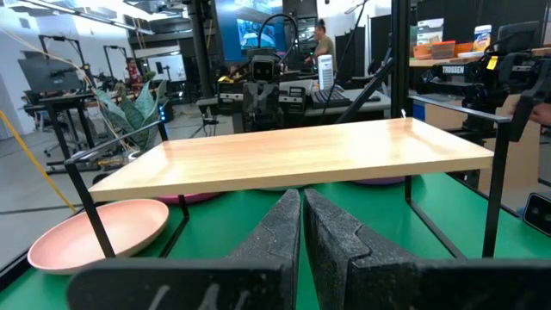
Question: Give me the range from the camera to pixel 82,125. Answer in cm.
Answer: 342.9 cm

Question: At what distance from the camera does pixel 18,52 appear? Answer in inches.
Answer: 145.6 in

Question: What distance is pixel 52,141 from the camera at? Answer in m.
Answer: 3.703 m

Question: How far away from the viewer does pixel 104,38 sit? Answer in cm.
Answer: 380.5 cm

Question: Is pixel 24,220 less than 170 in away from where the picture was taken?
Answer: yes

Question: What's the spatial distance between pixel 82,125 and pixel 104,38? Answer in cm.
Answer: 130.0 cm

